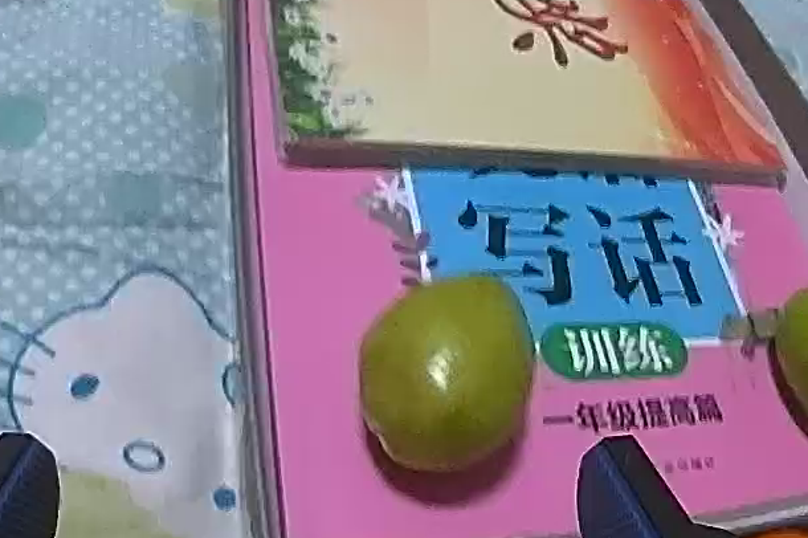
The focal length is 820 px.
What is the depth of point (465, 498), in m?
0.194
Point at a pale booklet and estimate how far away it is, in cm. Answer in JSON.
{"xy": [501, 39], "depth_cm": 29.9}
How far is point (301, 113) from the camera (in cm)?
25.4
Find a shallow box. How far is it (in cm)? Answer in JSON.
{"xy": [802, 123], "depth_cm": 29.0}
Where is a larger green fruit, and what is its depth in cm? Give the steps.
Pixel: (448, 373)
Edge pixels: (445, 278), (445, 472)
Size in pixels = 472 - 278 = 194 px
True size ≈ 4.5 cm
Depth = focal length · true size / size in pixels = 820 · 4.5 / 194 = 19.0 cm
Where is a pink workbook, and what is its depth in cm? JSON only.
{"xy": [342, 463], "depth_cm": 19.4}
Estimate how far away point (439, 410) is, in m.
0.172
